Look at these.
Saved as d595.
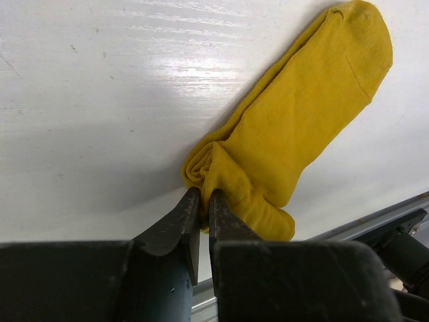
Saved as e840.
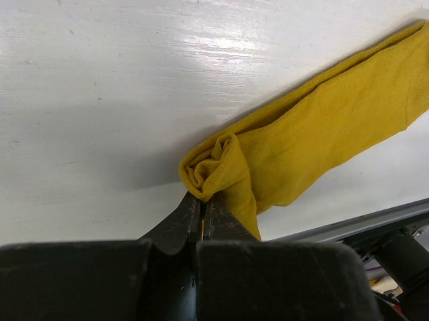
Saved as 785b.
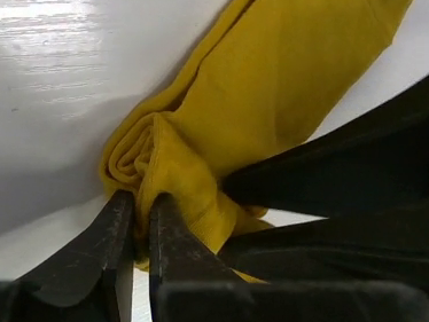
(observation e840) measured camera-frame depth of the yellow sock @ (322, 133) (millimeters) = 167
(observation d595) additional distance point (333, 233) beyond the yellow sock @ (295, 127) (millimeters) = 149
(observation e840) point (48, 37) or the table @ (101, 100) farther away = table @ (101, 100)
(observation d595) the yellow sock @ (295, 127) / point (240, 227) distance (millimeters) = 97
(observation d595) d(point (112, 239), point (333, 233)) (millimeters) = 259
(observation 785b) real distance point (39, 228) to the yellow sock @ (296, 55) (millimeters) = 112
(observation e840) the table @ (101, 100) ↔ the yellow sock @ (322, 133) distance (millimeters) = 130
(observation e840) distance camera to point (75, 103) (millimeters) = 103
